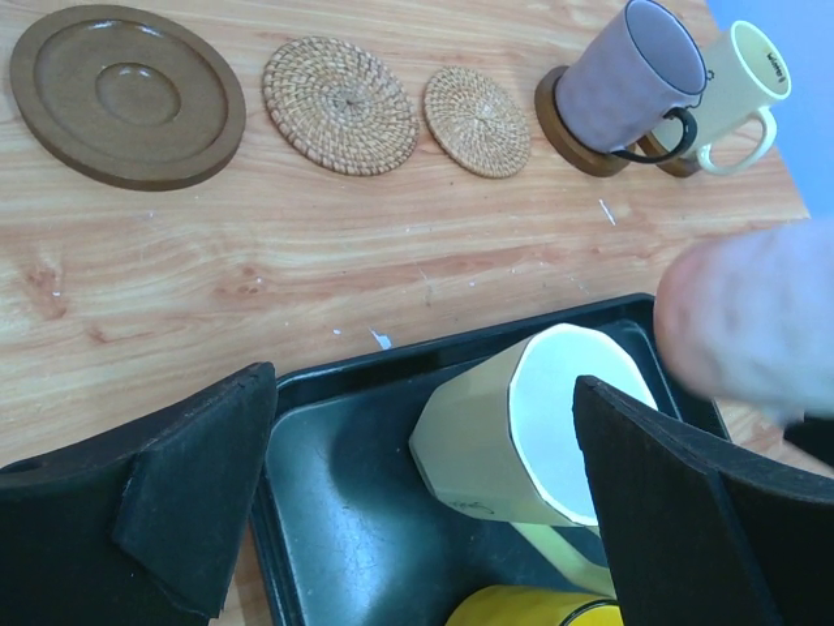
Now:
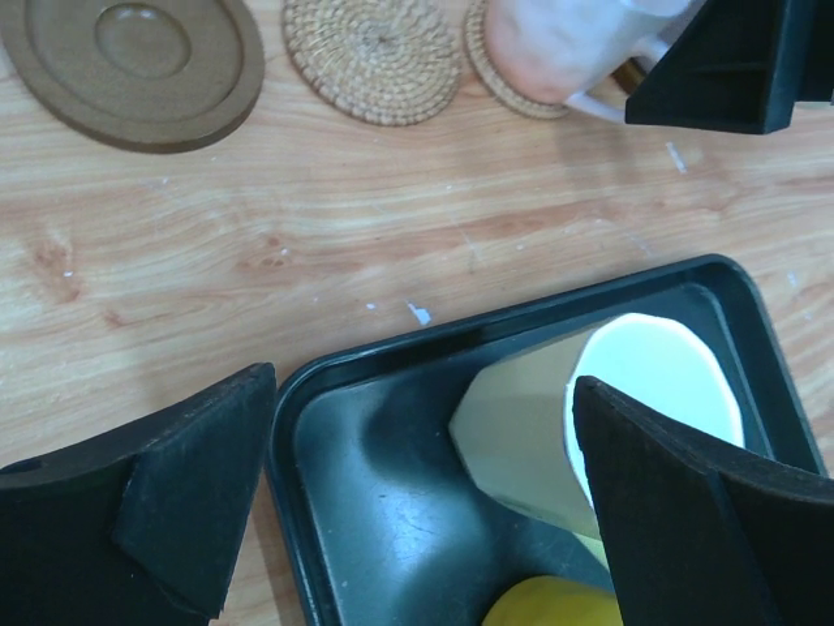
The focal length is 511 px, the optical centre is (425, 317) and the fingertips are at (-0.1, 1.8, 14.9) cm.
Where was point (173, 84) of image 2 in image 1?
[164, 131]
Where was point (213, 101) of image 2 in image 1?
[198, 147]
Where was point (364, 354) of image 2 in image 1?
[332, 370]
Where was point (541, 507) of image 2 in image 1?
[492, 499]
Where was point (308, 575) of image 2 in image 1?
[277, 583]
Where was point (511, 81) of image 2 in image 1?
[462, 142]
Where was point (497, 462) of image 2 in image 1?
[452, 463]
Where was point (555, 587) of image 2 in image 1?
[509, 590]
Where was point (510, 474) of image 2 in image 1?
[465, 474]
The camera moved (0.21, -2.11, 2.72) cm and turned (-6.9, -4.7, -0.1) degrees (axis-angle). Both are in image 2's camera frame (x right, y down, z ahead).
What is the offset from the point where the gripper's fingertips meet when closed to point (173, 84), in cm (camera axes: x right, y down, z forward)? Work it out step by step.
In image 1: (164, 131)
Lens distortion: small
Without the rotation = (164, 131) rotated by (6.9, 4.7, 0.1) degrees = (203, 66)
Shift in x = 203 − 173 = 30 px
Pixels from centre = 203 − 425 = -222 px
Depth = (focal length × move right − pixels from centre × move ahead) ÷ shift = (511 × 0.21 − (-222) × 2.72) ÷ 30 = (107.31 − (-603.84)) ÷ 30 = 711.15 ÷ 30 = 23.7 cm
Right of the camera ≈ -11.8 cm
Down from the camera ≈ -11.0 cm
Offset = (right, down, depth) − fingertips = (-11.8, -11.0, 23.7) − (-0.1, 1.8, 14.9) = (-11.7, -12.8, 8.8) cm
Between the fingers? no
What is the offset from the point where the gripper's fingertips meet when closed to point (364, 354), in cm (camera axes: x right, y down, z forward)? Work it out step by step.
In image 1: (332, 370)
Lens distortion: small
Without the rotation = (332, 370) rotated by (6.9, 4.7, 0.1) degrees = (375, 308)
Shift in y = 308 − 354 = -46 px
Pixels from centre = 308 − 317 = -9 px
Depth = (focal length × move down − pixels from centre × move ahead) ÷ shift = (511 × (-2.11) − (-9) × 2.72) ÷ (-46) = (-1078.21 − (-24.48)) ÷ (-46) = -1053.73 ÷ (-46) = 22.9 cm
Right of the camera = (x − centre x) × depth ÷ focal length = (364 − 425) × 22.9 ÷ 511 = -2.7 cm
Down from the camera = (y − centre y) × depth ÷ focal length = (354 − 317) × 22.9 ÷ 511 = 1.7 cm
Offset = (right, down, depth) − fingertips = (-2.7, 1.7, 22.9) − (-0.1, 1.8, 14.9) = (-2.6, -0.1, 8.0) cm
Between the fingers? no
